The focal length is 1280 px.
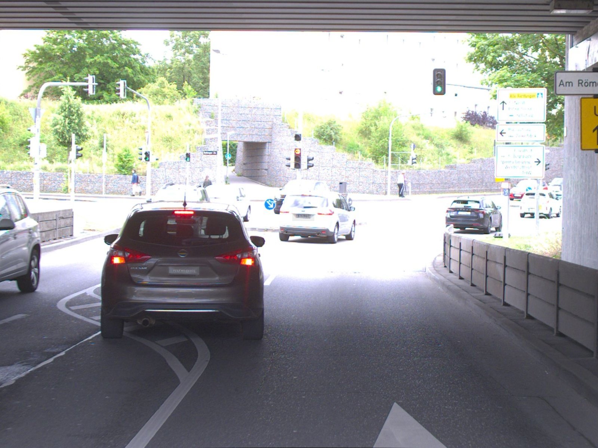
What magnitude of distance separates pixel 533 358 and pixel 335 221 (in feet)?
88.4

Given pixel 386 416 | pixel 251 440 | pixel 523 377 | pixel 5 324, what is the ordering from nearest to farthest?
pixel 251 440 < pixel 386 416 < pixel 523 377 < pixel 5 324

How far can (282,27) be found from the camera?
82.7 feet

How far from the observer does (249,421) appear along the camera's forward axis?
896 cm

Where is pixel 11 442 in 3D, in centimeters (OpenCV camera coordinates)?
(-180, 136, 804)

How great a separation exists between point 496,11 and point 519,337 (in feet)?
31.8

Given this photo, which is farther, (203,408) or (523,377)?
(523,377)

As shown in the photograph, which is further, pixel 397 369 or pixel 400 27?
pixel 400 27

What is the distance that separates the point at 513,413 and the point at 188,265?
454 cm

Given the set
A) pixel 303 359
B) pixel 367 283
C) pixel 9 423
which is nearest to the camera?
pixel 9 423

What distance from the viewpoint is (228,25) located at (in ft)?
82.4

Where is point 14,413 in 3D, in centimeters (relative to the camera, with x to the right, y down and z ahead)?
(-204, 134, 915)

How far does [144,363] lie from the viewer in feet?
39.8

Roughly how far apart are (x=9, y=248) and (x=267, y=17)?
7891 mm

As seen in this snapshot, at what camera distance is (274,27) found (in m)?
25.2

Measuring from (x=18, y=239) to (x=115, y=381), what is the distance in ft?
26.8

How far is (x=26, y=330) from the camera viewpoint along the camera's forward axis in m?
14.9

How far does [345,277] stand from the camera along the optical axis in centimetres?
2648

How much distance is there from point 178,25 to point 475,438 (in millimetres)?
17763

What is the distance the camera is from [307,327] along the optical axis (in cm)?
1591

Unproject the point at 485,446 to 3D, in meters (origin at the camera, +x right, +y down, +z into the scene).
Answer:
(1.19, 1.41, 8.18)

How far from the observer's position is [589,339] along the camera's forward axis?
12.5m

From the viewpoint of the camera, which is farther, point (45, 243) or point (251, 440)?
point (45, 243)
